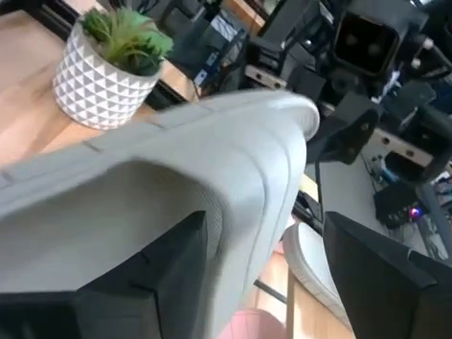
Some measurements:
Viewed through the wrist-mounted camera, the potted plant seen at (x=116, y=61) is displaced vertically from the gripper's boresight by 4.5 centimeters up.
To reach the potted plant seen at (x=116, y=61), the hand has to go left.
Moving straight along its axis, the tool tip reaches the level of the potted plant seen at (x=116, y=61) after 35.7 centimeters.
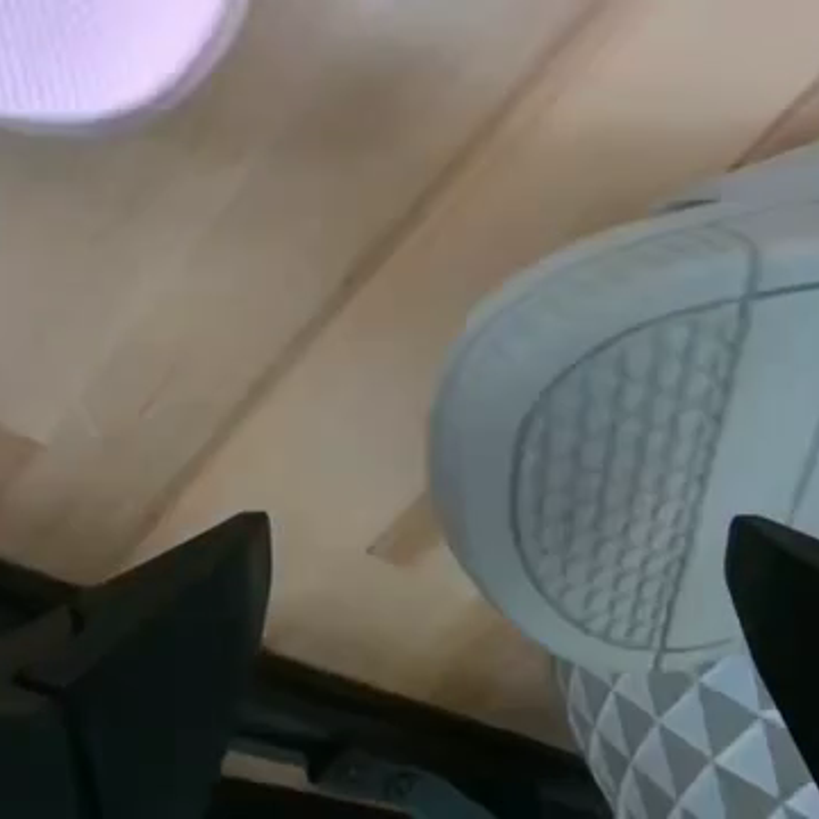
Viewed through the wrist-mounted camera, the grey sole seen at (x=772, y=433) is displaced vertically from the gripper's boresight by 0.9 centimeters up.
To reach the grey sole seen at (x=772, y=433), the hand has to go right.
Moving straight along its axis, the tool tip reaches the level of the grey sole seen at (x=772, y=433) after 2.3 centimeters.
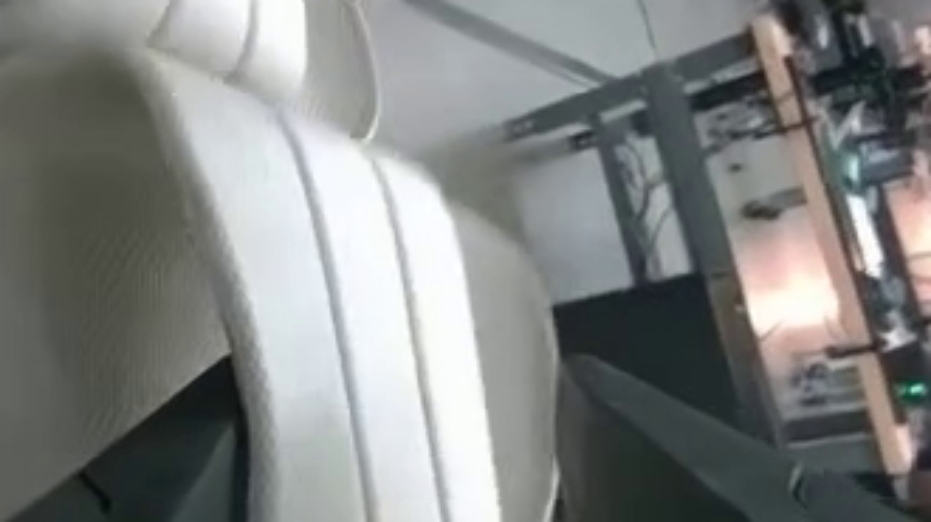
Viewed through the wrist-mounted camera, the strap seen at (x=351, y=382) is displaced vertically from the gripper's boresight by 0.7 centimeters up.
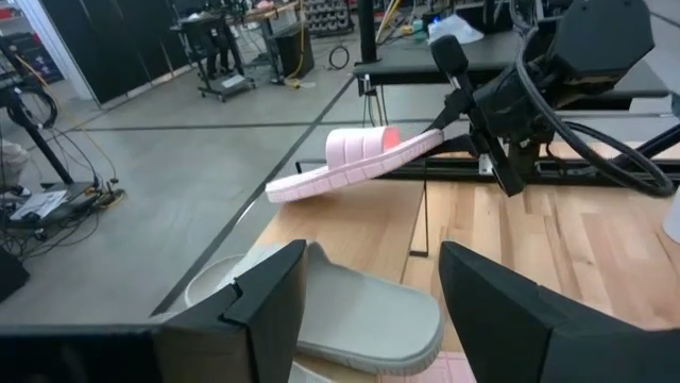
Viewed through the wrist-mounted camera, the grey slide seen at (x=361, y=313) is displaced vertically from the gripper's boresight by 14.9 centimeters down.
